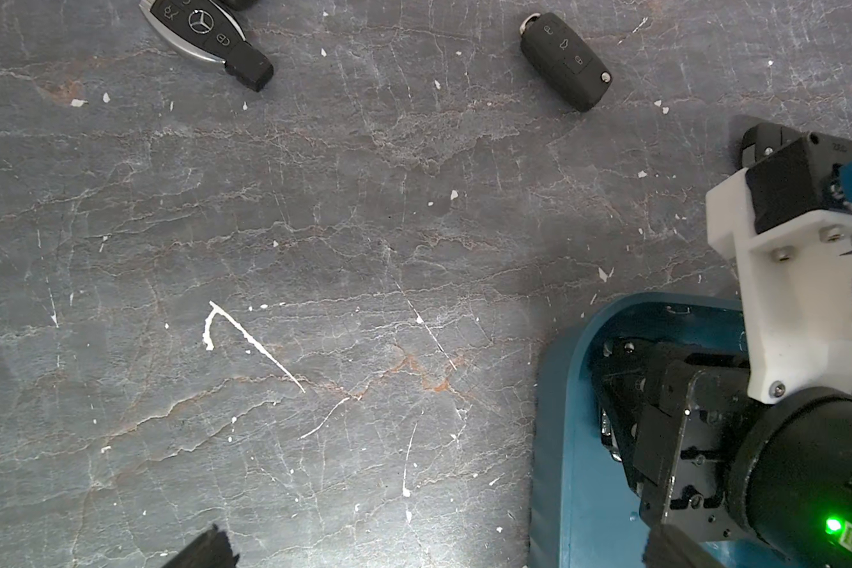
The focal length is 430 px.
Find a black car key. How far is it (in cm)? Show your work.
Location: (557, 51)
Endpoints: (524, 20), (601, 97)
Apparent size = √((601 − 524)² + (97 − 20)²) = 109 px
True size ≈ 6.9 cm
Depth = focal length × true size ÷ apparent size = 430 × 6.9 ÷ 109 = 27.2 cm
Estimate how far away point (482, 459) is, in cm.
25.9
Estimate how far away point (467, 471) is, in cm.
25.7
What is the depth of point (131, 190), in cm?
23.9
